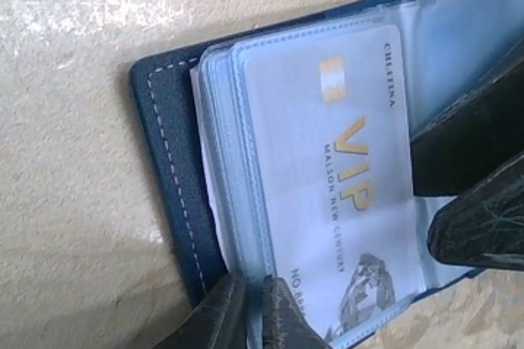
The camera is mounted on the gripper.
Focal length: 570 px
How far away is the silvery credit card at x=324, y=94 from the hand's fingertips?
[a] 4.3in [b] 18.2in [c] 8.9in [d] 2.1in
[d]
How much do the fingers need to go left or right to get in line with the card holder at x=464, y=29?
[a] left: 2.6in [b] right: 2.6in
[b]
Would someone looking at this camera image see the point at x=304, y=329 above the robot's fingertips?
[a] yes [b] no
[b]
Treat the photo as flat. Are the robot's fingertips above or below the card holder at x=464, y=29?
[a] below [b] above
[a]
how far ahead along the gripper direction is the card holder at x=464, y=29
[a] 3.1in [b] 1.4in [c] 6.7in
[a]
